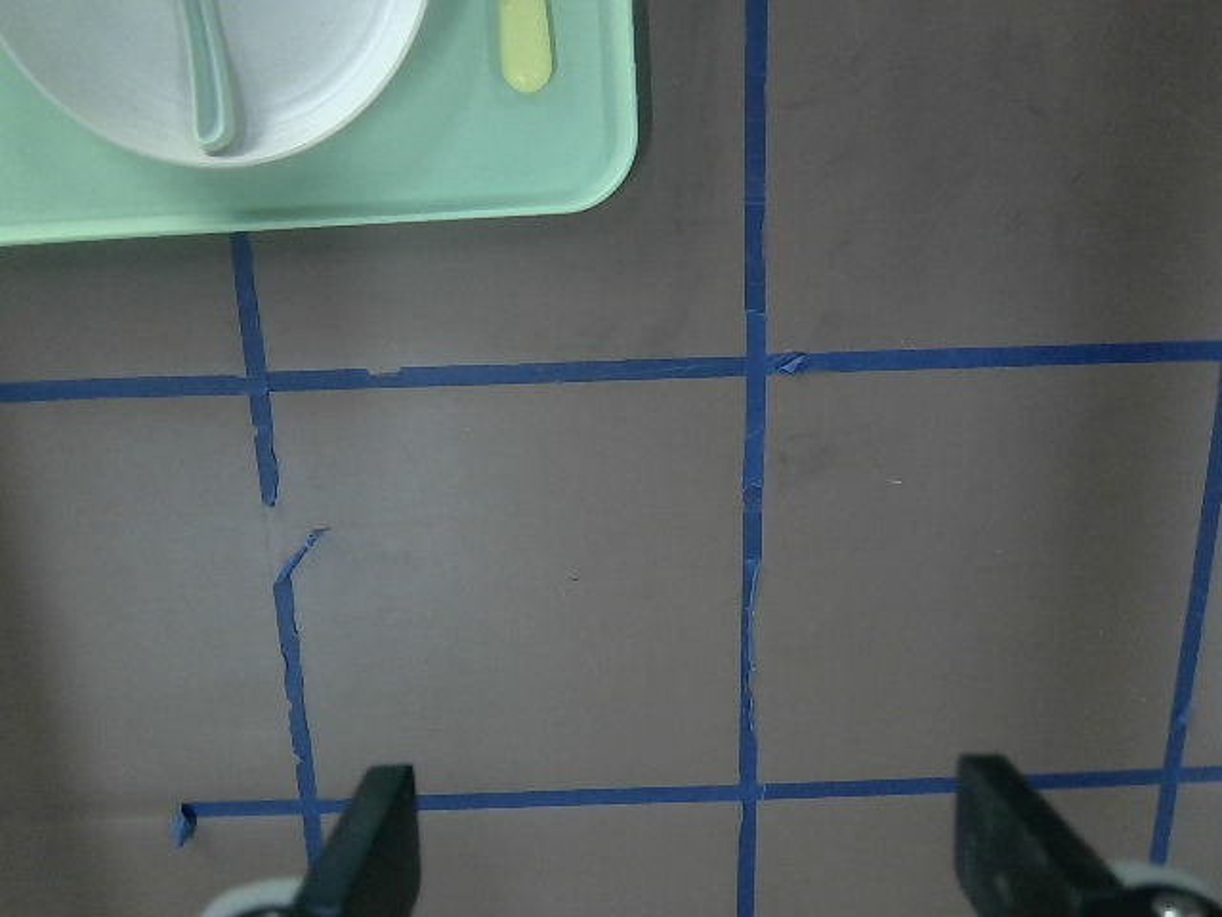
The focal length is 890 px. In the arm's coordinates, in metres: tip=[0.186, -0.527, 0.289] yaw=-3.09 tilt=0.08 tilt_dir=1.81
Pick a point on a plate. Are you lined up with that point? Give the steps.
Plate: at (312, 62)
Going straight down, the gripper lands at: (634, 471)
Offset right in the image ≈ -0.141 m
Offset up in the image ≈ 0.193 m
Image right, in the arm's axes = (cos(yaw), sin(yaw)) = (cos(-3.09), sin(-3.09)) = (-0.999, -0.052)
Image up, in the arm's axes = (-sin(yaw), cos(yaw)) = (0.052, -0.999)
Move = offset right * image right + offset up * image up = -0.141 * (-0.999, -0.052) + 0.193 * (0.052, -0.999) = (0.151, -0.185) m
Target = tip + move = (0.186, -0.527) + (0.151, -0.185) = (0.337, -0.712) m
Length of the move = sqrt(0.151^2 + (-0.185)^2) = 0.239 m
Lined up (within 0.02 m)? 0.239 >= 0.02, so no
